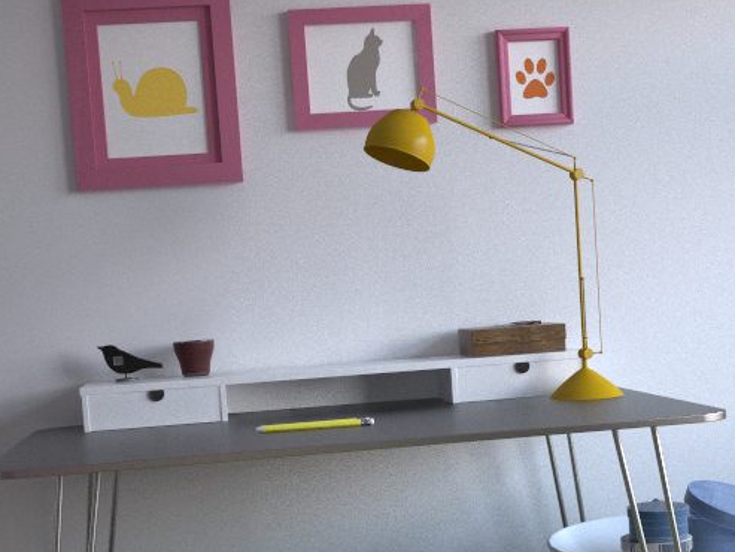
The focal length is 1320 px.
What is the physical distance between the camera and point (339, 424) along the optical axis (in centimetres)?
256

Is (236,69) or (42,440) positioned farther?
(236,69)

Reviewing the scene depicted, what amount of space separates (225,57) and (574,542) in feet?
4.40

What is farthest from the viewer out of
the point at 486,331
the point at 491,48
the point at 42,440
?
the point at 491,48

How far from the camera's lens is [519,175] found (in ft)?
10.3

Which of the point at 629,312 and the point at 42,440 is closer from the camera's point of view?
the point at 42,440

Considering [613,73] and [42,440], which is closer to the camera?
[42,440]

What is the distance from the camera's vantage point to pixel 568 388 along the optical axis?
2828mm

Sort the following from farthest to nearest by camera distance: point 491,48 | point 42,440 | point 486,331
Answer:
point 491,48
point 486,331
point 42,440

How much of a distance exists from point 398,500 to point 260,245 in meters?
0.68

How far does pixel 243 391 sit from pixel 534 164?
866 mm

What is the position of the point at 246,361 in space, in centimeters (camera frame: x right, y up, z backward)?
(-28, -20, -306)

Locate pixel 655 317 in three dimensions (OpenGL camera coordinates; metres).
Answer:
(0.69, -0.10, -3.18)

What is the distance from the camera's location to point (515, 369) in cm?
293

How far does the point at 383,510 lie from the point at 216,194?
0.84 m

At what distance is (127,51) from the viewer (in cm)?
304

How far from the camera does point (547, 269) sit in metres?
3.15

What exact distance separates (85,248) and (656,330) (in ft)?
4.46

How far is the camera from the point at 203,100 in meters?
3.06

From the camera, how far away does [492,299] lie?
10.3 feet

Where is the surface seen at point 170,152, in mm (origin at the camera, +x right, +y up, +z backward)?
(-448, 277, -3047)

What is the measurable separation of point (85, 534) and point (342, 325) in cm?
77

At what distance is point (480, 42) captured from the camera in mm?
3142
